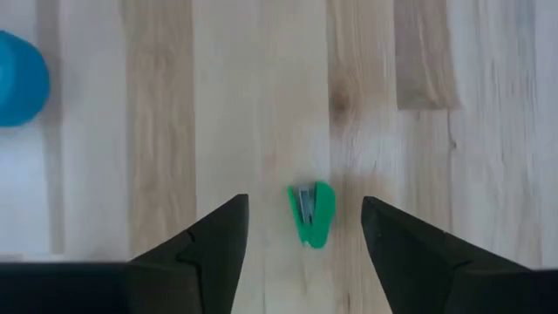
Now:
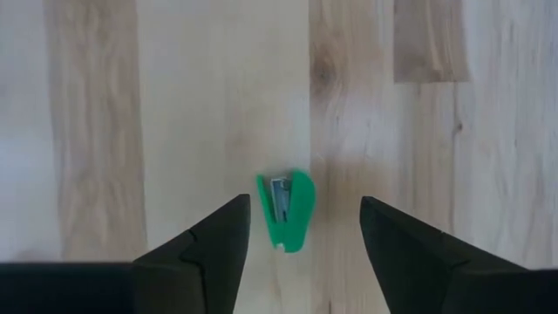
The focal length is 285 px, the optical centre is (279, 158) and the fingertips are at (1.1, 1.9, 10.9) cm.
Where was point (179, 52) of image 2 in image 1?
[226, 90]
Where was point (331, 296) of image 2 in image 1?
[350, 289]
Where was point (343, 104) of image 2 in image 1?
[357, 128]
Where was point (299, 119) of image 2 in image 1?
[321, 141]
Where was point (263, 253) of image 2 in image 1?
[292, 249]
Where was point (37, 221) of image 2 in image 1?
[110, 225]
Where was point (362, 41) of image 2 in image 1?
[370, 77]
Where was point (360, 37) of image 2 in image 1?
[369, 74]
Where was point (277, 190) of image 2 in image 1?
[304, 198]
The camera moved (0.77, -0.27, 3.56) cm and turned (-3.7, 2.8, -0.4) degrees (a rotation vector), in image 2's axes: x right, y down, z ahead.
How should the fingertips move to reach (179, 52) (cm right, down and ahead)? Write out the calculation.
In image 1: (226, 90)
Lens distortion: small
Without the rotation = (226, 90) rotated by (3.7, -2.8, 0.4) degrees = (211, 69)
Parallax in x = 211 - 179 = 32 px
Pixels from centre = 211 - 279 = -68 px
Depth = (focal length × move right - pixels from centre × move ahead) / parallax = (285 × 0.77 - (-68) × 3.56) / 32 = (219.45 - (-242.08)) / 32 = 461.53 / 32 = 14.4 cm
Right of the camera = (x - centre x) × depth / focal length = (179 - 279) × 14.4 / 285 = -5.1 cm
Down from the camera = (y - centre y) × depth / focal length = (52 - 158) × 14.4 / 285 = -5.4 cm
From the fingertips = (right, down, depth) - fingertips = (-5.1, -5.4, 14.4) - (1.1, 1.9, 10.9) = (-6.2, -7.3, 3.5) cm
Between the fingers? no
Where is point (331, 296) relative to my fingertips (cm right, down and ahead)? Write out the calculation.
In image 1: (350, 289)
Lens distortion: small
Without the rotation = (350, 289) rotated by (3.7, -2.8, 0.4) degrees = (333, 266)
Parallax in y = 266 - 296 = -30 px
Pixels from centre = 266 - 158 = 108 px
Depth = (focal length × move down - pixels from centre × move ahead) / parallax = (285 × (-0.27) - 108 × 3.56) / (-30) = (-76.95 - 384.48) / (-30) = -461.43 / (-30) = 15.4 cm
Right of the camera = (x - centre x) × depth / focal length = (331 - 279) × 15.4 / 285 = 2.8 cm
Down from the camera = (y - centre y) × depth / focal length = (296 - 158) × 15.4 / 285 = 7.5 cm
From the fingertips = (right, down, depth) - fingertips = (2.8, 7.5, 15.4) - (1.1, 1.9, 10.9) = (1.7, 5.6, 4.5) cm
Between the fingers? no
